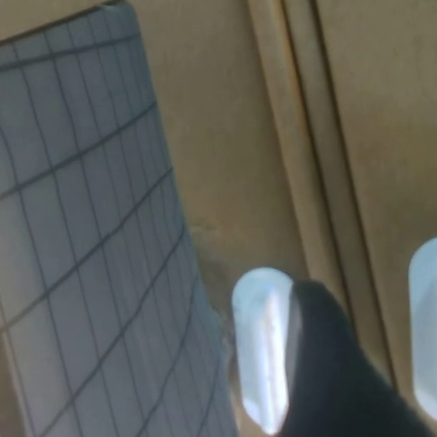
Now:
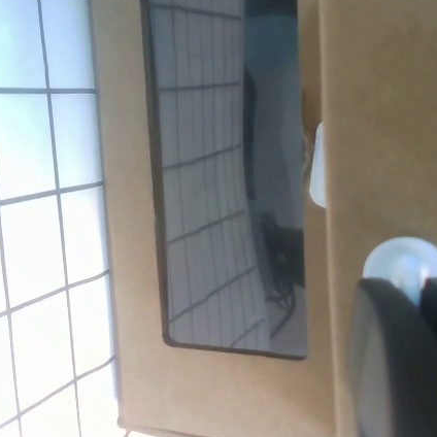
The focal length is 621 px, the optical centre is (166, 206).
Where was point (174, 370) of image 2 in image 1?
out of view
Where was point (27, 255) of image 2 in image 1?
out of view
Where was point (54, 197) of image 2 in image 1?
out of view
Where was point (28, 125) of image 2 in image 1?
out of view
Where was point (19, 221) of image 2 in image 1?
out of view
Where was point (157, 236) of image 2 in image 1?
out of view
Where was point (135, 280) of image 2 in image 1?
out of view
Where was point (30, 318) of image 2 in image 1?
out of view
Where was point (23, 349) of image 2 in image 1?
out of view
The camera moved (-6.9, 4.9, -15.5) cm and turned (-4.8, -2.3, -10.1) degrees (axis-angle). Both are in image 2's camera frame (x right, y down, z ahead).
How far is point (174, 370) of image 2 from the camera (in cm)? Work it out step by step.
In image 1: out of view, so can't triangulate
Estimated depth ≈ 33.8 cm
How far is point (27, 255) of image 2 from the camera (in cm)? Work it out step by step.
In image 1: out of view, so can't triangulate
Estimated depth ≈ 30.8 cm
